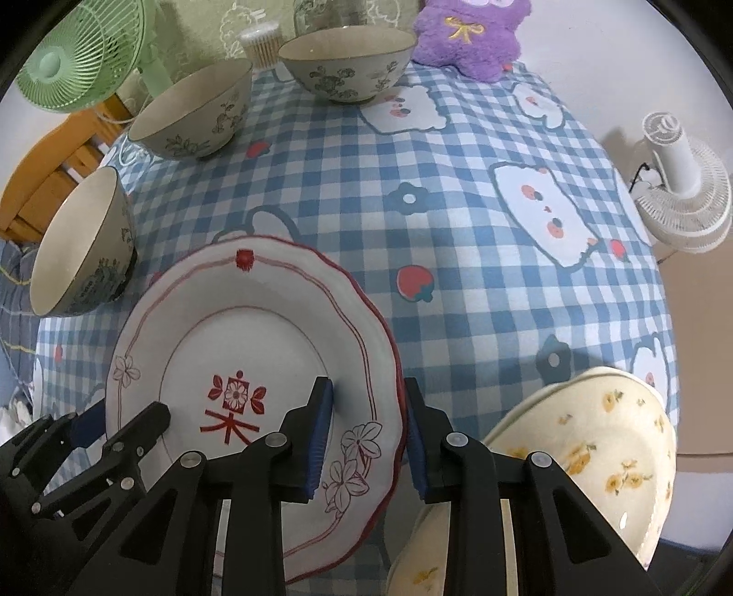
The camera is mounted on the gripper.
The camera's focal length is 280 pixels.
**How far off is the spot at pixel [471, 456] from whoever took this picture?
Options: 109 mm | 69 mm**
69 mm

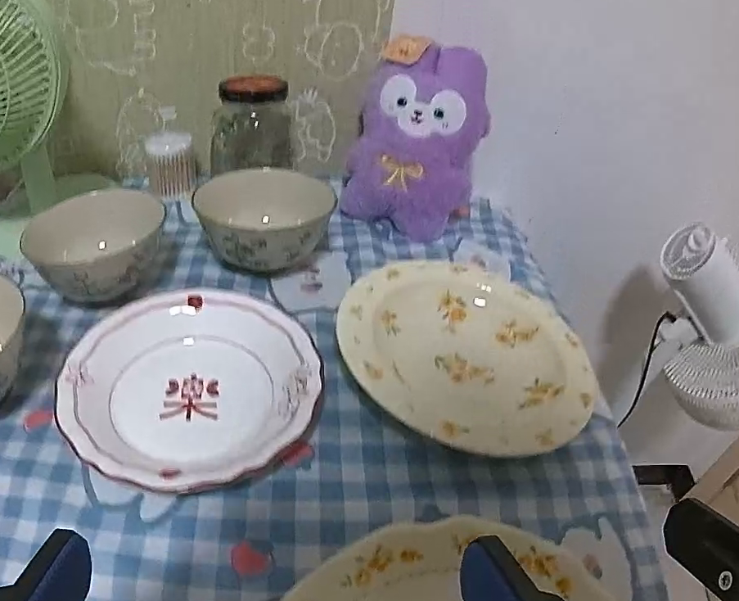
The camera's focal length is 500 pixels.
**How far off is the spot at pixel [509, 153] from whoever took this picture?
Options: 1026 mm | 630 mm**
630 mm

